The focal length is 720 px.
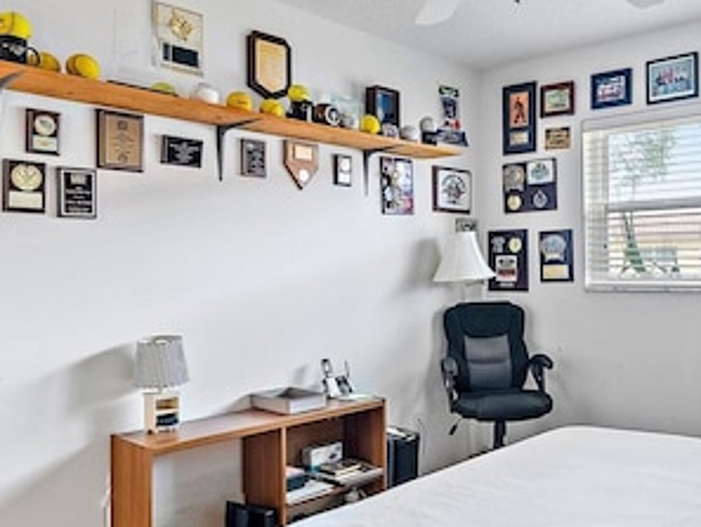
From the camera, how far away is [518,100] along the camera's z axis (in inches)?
172

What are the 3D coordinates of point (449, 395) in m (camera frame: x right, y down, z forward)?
(0.58, 0.74, 4.02)

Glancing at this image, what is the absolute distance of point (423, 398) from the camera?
14.0 ft

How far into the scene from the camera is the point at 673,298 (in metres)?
3.62

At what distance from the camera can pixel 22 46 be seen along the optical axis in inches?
104

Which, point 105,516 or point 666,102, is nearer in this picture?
point 105,516

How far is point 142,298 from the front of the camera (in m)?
3.12

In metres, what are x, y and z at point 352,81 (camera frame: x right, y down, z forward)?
(0.04, -0.97, 3.87)

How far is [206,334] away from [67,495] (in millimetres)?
788

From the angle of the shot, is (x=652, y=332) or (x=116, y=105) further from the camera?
(x=652, y=332)

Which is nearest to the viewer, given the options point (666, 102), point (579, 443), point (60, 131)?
point (579, 443)

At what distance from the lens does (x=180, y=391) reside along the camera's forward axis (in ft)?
10.5

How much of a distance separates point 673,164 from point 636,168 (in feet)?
0.73

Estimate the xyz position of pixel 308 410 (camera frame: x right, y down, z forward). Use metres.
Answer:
(-0.16, 0.65, 3.29)

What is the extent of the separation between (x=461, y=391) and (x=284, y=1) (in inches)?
88.1

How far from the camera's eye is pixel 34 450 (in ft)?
9.35

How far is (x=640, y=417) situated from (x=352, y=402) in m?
1.63

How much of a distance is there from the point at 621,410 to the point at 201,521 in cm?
223

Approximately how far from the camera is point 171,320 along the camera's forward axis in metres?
3.20

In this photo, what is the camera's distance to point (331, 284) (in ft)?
12.4

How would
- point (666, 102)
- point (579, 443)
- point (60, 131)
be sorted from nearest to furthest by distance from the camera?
point (579, 443), point (60, 131), point (666, 102)

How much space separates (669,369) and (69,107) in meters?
3.04
